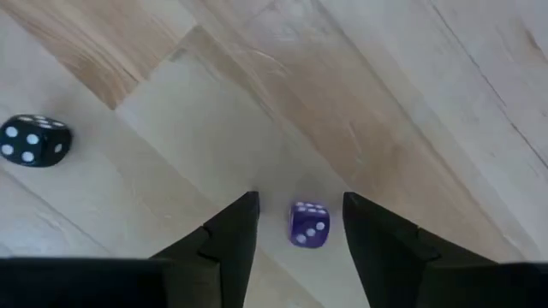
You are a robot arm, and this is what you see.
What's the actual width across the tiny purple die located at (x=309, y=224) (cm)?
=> 1.5 cm
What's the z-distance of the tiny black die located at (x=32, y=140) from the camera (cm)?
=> 8.6 cm
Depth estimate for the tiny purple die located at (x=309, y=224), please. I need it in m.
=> 0.104 m
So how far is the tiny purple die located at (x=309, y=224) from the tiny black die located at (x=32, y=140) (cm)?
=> 9.5 cm
